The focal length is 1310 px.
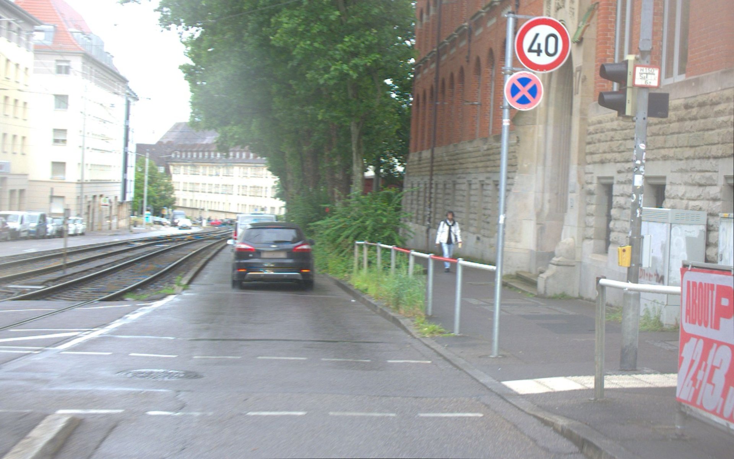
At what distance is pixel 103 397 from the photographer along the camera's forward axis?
10606 millimetres

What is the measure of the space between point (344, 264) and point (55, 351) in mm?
20072

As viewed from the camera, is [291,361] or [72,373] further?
[291,361]

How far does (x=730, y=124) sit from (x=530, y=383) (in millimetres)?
6622

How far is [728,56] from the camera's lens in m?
17.4

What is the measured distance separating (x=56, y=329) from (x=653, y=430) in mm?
9781

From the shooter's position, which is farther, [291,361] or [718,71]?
[718,71]

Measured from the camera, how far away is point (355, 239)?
36050 millimetres

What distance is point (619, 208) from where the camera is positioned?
23411 mm

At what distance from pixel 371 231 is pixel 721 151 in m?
19.3

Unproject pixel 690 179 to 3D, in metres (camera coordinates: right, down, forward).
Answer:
(4.60, -0.63, 18.47)

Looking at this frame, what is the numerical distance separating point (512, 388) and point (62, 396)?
12.8 feet

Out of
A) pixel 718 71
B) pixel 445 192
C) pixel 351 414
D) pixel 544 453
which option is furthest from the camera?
pixel 445 192

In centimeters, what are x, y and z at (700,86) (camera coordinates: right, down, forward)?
(470, -192, 1830)

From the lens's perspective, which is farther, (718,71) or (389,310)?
(389,310)

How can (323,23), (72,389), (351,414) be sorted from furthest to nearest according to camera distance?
(323,23) → (72,389) → (351,414)

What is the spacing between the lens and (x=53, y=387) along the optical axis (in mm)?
11034

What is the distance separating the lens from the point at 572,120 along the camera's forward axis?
2767 cm

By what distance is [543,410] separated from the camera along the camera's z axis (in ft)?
33.7

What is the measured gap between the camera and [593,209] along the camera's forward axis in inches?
944

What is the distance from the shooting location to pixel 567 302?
23103 millimetres

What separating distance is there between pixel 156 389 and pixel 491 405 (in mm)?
2841

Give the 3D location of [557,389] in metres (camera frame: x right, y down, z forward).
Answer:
(1.68, 1.42, 11.41)
